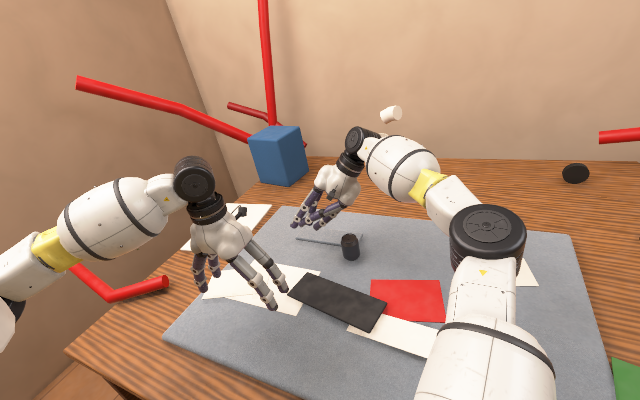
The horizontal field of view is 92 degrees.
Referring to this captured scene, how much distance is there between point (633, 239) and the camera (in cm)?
103.1

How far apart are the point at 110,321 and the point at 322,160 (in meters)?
1.409

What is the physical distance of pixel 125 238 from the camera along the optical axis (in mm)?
604

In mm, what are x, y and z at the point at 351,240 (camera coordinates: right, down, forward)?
(114, 146, 1113)

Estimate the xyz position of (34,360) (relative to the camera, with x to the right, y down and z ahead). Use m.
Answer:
(-1.610, 0.905, 1.735)

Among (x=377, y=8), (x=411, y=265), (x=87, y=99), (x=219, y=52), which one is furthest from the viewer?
(x=219, y=52)

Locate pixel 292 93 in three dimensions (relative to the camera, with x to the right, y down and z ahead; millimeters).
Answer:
(-201, -777, 2245)

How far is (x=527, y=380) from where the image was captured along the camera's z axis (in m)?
0.353

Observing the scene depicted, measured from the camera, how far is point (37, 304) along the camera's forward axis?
172.7 centimetres

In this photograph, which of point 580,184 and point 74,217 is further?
point 580,184

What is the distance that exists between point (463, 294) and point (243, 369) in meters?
0.671

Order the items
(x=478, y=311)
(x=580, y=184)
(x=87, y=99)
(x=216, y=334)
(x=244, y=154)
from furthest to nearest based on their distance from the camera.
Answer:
(x=244, y=154) > (x=87, y=99) > (x=580, y=184) > (x=216, y=334) > (x=478, y=311)

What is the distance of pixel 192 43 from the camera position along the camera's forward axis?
7.789ft

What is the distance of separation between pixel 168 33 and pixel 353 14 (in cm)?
143.7

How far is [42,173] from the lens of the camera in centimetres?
170.2

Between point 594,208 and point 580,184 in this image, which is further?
point 580,184

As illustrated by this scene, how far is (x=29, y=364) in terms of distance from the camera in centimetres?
171.6

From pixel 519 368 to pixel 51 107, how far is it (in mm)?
2311

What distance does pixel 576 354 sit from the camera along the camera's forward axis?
73.5cm

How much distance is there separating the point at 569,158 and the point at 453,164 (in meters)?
0.677

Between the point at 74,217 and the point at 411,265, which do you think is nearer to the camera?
the point at 74,217

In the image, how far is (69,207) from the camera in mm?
594

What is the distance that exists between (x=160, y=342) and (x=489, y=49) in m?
1.997
